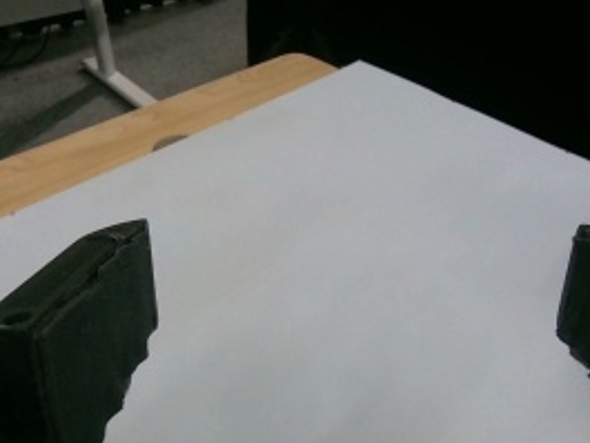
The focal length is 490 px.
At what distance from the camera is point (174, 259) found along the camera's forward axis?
32.3 cm

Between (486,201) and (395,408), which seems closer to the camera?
(395,408)

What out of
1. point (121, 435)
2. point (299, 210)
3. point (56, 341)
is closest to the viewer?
point (56, 341)

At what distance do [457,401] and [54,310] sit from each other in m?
0.243

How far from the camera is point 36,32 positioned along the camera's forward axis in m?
2.017

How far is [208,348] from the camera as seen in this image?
0.273 meters

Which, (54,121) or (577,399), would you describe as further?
(54,121)

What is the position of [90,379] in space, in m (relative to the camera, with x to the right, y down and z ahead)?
(-0.030, 0.024, 0.072)

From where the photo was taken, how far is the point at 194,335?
28.0 cm

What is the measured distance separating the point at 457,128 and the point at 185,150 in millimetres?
261

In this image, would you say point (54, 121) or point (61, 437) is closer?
point (61, 437)

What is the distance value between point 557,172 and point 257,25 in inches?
49.08

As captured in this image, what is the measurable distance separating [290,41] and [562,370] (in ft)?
4.607

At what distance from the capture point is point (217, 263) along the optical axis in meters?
0.322

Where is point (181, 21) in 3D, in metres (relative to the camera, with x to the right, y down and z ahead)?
(-0.511, -0.907, 2.227)

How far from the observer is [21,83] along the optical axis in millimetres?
1721

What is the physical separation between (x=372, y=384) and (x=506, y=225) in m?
0.185

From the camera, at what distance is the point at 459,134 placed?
464mm

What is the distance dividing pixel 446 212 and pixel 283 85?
0.266 meters

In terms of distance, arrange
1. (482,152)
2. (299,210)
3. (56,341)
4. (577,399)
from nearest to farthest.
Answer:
(56,341) → (577,399) → (299,210) → (482,152)

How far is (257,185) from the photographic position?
0.386m

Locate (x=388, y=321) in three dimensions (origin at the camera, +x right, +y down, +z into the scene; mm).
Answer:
(58, 62, 295)

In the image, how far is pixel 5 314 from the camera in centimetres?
6.4
